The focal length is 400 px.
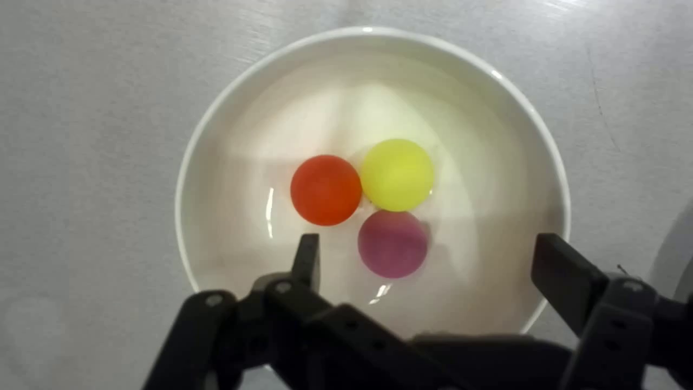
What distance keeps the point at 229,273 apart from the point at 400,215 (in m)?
0.096

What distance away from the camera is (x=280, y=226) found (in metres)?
0.240

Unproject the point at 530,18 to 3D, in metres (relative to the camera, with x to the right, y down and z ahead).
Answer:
(0.098, -0.096, 0.213)

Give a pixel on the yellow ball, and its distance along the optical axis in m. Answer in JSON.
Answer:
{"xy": [398, 174], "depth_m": 0.199}

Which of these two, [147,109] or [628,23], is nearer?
[628,23]

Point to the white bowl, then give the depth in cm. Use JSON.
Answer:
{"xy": [481, 129], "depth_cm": 19.3}

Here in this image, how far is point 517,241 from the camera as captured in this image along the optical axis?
19.9 cm

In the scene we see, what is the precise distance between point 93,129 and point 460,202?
0.755 feet

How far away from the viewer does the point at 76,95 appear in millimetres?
246

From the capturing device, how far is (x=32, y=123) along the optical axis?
25.3 centimetres

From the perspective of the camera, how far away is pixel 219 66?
0.234m

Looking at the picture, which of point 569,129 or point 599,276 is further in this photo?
point 569,129

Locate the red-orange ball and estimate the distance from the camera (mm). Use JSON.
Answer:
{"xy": [326, 190], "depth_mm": 204}

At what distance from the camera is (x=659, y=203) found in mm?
236

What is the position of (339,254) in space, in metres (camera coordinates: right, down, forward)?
(-0.005, 0.036, 0.245)

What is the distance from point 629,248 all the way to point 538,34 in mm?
141

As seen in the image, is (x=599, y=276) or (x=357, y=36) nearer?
(x=599, y=276)

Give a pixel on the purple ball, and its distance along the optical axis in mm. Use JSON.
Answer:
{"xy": [392, 249], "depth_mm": 207}

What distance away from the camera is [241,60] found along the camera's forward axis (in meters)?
0.232

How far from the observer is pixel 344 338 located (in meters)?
0.087

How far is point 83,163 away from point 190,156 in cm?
13.3
